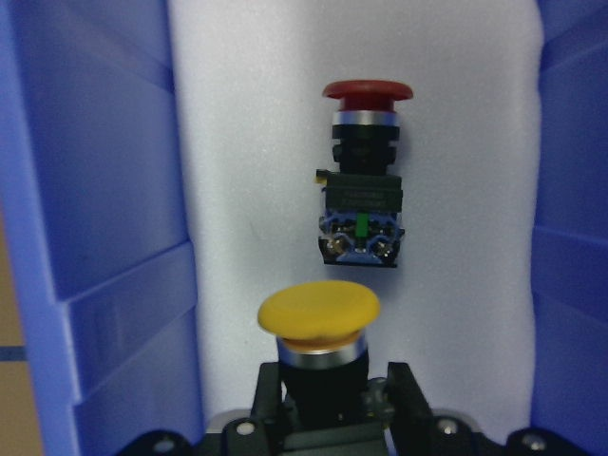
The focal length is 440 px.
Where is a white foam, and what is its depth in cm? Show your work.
Position in the image: (256, 62)
Endpoints: (189, 219), (532, 219)
Size in the image = 532 - 189 = 343 px
Physical size ≈ 16.8 cm
Distance = focal length * physical size / size in the image = 440 * 16.8 / 343 = 21.6 cm
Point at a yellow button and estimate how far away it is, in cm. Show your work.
Position in the image: (326, 311)
Endpoints: (258, 311), (379, 311)
Size in the image = 379 - 258 = 121 px
Physical size ≈ 4.2 cm
Distance = focal length * physical size / size in the image = 440 * 4.2 / 121 = 15.3 cm
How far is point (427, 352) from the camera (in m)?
0.225
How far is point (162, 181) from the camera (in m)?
0.197
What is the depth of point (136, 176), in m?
0.171
